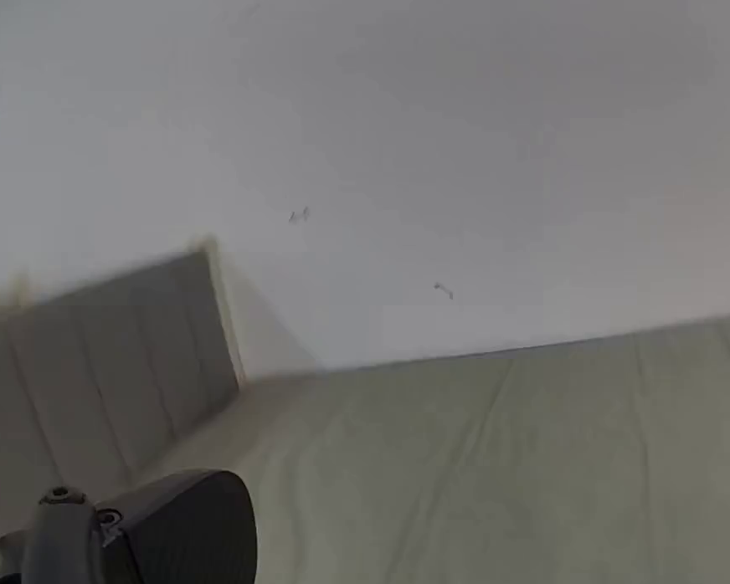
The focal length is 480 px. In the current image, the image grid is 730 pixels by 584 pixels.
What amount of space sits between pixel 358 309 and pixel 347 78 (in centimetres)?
56.4

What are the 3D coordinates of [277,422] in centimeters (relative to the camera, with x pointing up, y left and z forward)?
(-29.9, 21.4, 109.9)

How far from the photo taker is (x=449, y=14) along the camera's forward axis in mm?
978

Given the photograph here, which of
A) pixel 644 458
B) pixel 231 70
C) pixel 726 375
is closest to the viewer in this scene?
pixel 644 458

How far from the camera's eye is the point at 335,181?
1.141m

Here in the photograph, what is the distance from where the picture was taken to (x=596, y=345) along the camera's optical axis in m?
0.975

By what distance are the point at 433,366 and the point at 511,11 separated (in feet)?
2.915

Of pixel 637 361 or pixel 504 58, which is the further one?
pixel 504 58

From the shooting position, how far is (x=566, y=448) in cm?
64.4

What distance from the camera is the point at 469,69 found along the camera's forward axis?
997 mm

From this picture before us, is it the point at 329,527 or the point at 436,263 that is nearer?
the point at 329,527

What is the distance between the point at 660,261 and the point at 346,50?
924mm

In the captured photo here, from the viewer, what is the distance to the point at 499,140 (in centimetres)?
101.9

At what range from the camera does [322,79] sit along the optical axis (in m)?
1.093

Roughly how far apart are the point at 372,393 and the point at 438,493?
474mm

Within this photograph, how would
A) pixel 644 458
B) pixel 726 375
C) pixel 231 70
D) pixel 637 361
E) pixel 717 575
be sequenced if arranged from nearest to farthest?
1. pixel 717 575
2. pixel 644 458
3. pixel 726 375
4. pixel 637 361
5. pixel 231 70

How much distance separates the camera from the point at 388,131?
3.547ft

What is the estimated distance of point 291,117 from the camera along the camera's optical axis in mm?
1135

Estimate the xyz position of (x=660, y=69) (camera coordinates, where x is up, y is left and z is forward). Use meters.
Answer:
(0.530, -0.663, 0.871)

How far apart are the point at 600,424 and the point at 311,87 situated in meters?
0.976

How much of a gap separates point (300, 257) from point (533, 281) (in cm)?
57.8

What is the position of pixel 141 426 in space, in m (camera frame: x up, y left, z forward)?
(-0.263, 0.458, 0.889)
